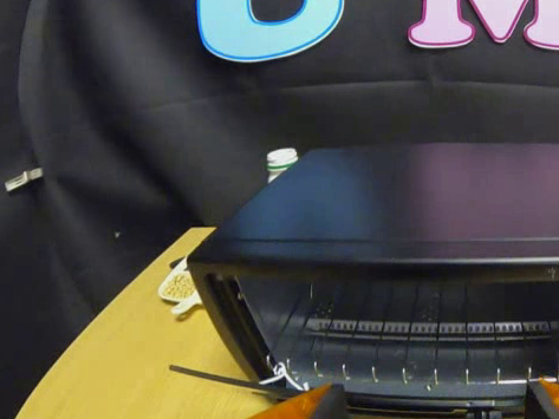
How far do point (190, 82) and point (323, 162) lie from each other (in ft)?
1.70

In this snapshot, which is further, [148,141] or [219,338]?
[148,141]

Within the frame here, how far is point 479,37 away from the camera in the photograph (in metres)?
0.57

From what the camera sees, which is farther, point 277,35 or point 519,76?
point 277,35

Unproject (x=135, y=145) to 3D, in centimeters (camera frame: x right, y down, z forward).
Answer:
(-32.5, -15.4, 79.3)

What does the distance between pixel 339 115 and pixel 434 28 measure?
0.842ft

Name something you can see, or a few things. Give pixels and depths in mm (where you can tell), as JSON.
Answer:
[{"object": "wire rack", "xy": [429, 331]}, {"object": "white bottle", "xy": [281, 162]}, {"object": "black toaster oven", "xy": [453, 207], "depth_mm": 225}]

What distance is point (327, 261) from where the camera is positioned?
0.667 feet

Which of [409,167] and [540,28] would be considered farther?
[540,28]

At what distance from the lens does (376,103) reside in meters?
0.69

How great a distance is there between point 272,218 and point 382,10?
571mm

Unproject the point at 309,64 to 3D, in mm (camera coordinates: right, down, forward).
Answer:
(34, -312, 691)

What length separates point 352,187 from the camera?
0.29 metres

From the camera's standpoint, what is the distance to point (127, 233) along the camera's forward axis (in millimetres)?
856

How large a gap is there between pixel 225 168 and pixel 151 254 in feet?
0.96

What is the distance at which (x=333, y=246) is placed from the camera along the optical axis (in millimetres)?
213

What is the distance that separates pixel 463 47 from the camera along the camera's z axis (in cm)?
59.2

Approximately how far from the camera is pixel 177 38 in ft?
2.39
